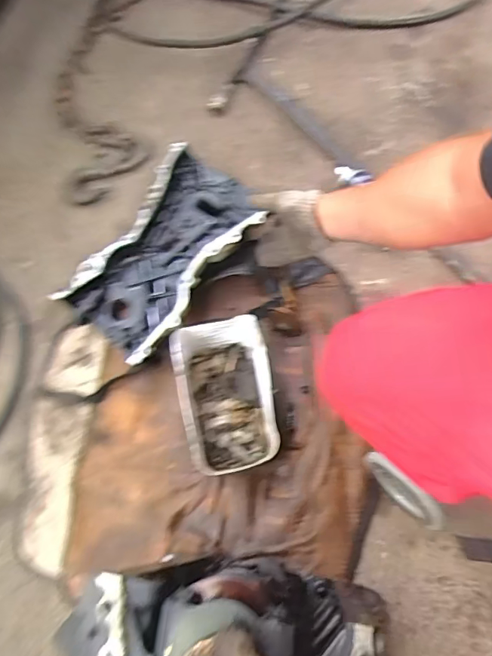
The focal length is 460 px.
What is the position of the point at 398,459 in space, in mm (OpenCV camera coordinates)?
(148, 128, 449)

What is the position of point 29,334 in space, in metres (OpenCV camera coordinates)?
(-0.375, 0.011, 0.800)

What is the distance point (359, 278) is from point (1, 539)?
704mm

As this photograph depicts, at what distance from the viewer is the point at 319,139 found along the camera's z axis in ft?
3.08

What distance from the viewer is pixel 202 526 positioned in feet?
2.19

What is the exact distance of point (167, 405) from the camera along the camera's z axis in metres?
0.74

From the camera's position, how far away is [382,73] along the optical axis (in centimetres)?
100.0

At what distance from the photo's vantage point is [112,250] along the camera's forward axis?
78.5cm

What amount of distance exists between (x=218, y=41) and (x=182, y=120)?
0.20 m

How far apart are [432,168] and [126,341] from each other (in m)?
0.50

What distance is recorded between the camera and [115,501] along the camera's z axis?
67.5 centimetres

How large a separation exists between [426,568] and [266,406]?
0.32 meters

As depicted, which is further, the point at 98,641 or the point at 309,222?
the point at 309,222

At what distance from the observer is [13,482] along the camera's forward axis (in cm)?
70.9

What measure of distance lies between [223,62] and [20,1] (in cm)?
56.7

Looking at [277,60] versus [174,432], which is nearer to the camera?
[174,432]

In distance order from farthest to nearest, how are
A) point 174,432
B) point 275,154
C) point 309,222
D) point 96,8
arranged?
point 96,8 → point 275,154 → point 174,432 → point 309,222

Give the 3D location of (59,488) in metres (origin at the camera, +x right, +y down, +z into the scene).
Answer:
(-0.274, 0.235, 0.678)

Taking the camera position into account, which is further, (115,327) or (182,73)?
(182,73)

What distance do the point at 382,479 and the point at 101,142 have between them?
2.642 ft

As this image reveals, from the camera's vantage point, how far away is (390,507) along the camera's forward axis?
67.7 centimetres

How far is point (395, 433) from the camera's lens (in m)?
0.43

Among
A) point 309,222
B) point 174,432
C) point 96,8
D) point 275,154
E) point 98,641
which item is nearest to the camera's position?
point 98,641
